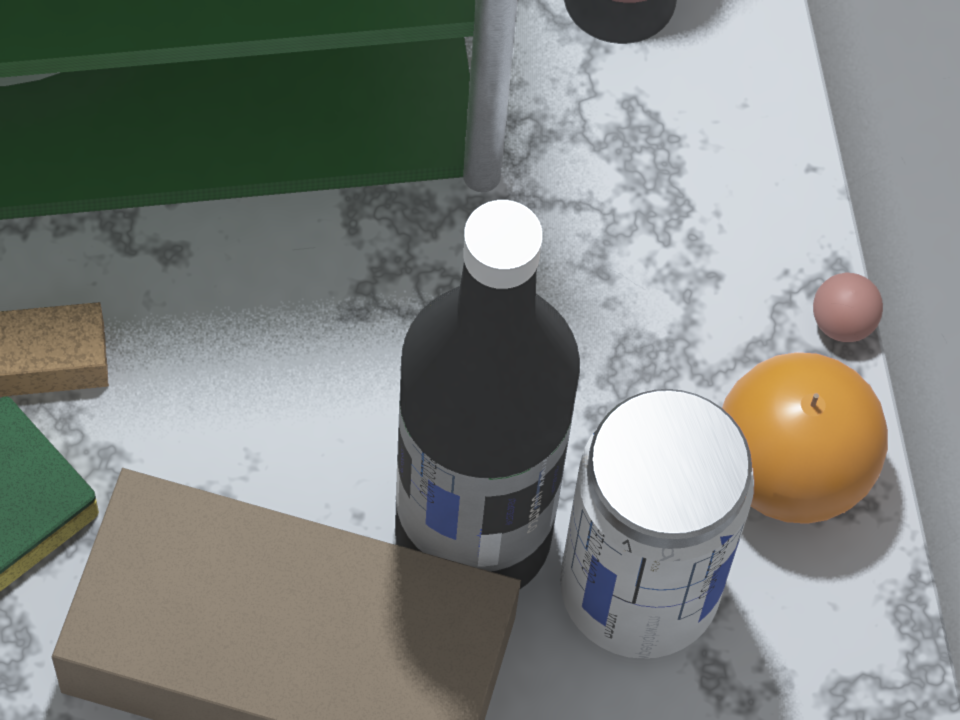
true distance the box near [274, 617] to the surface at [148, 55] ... 0.26 m.
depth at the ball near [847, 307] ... 1.42 m.
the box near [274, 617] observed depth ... 1.32 m.
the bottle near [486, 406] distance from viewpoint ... 1.20 m.
